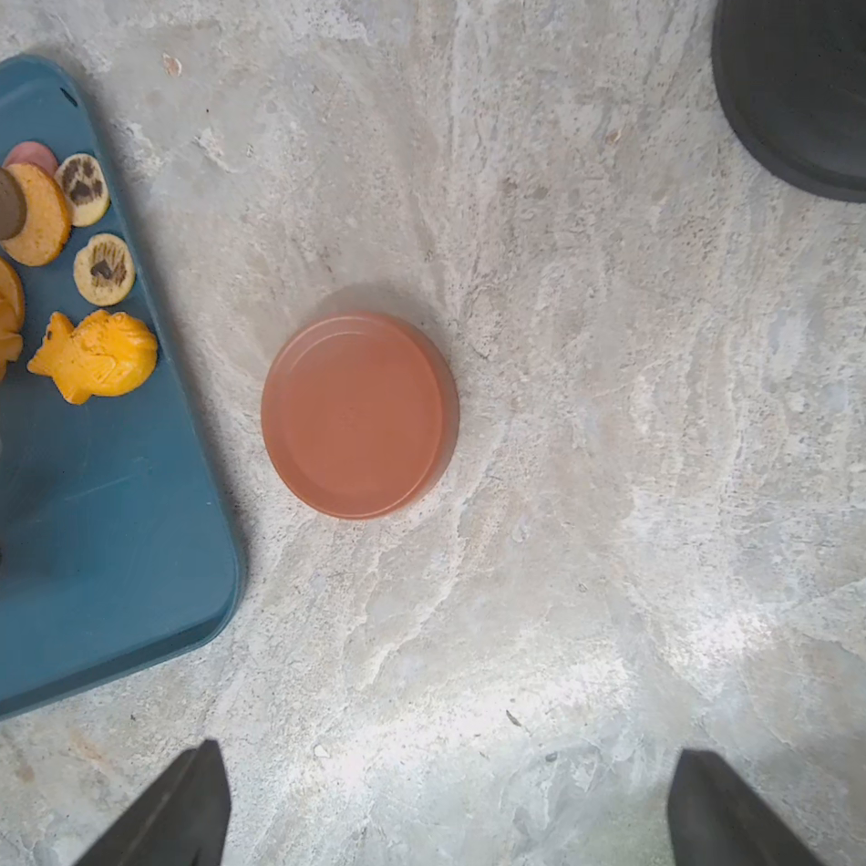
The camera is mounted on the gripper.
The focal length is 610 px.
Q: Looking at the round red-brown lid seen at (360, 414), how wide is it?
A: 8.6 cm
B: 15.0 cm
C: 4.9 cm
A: A
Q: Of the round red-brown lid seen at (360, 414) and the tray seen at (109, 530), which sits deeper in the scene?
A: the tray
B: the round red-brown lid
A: A
